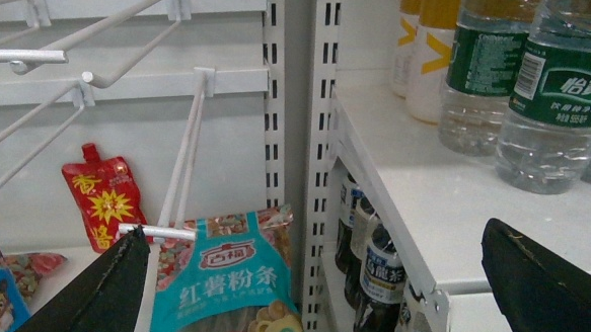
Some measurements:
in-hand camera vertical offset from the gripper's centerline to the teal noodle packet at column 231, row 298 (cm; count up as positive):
-31.6
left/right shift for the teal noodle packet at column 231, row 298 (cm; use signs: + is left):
6.3
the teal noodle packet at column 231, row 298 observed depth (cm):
47.5
